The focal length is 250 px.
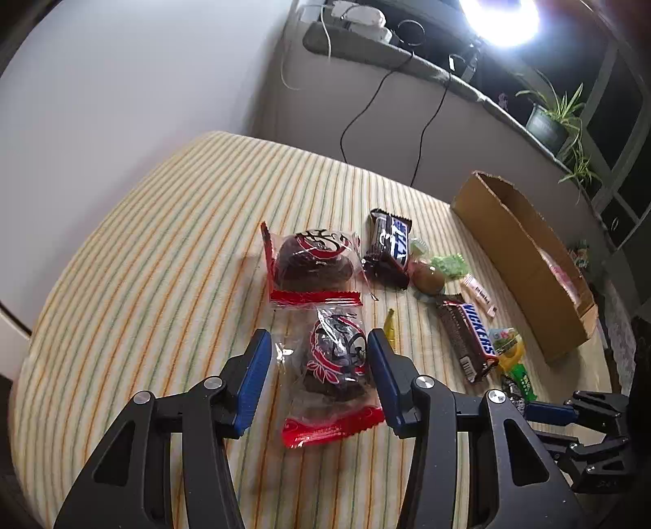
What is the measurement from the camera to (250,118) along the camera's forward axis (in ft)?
1.475

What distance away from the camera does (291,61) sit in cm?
40.4

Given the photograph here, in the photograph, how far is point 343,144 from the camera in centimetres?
54.2

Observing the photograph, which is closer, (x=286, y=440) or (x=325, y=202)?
(x=286, y=440)

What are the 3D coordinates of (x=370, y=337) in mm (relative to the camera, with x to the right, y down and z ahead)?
(22, 29, 105)

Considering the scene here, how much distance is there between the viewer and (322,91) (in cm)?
45.4

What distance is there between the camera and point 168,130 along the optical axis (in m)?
0.211

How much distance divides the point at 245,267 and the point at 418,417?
130 mm

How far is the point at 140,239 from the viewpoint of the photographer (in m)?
0.142

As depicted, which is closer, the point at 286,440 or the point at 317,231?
the point at 286,440

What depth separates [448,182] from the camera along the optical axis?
58.5 cm

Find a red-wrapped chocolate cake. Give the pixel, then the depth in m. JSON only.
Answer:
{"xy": [338, 374], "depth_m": 0.099}

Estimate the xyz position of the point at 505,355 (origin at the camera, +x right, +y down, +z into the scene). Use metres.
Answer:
(0.151, 0.069, 0.156)

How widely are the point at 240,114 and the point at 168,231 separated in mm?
363

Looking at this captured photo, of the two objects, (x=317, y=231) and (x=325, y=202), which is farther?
(x=325, y=202)

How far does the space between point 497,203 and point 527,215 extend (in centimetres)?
17.3

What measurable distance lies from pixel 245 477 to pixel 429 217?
0.948 feet

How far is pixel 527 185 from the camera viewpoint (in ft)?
1.711
